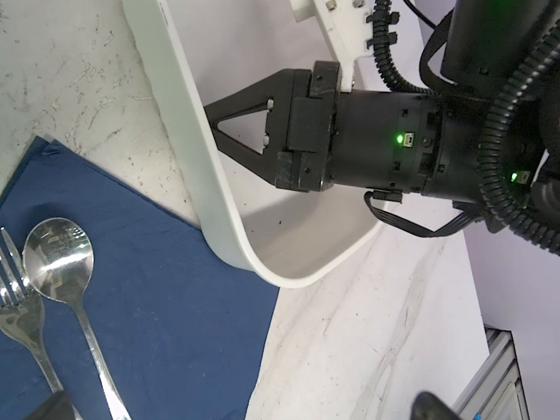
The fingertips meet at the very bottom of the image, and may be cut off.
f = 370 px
1. In a straight line, how far is the fork at (14, 301) from the fingertips?
16.1 centimeters
2. How far in front of the end effector tip, along its axis, is the napkin at (175, 313)?
13.3 centimeters
3. how far sideways is the napkin at (175, 313) from the tool tip
4.6 centimeters left
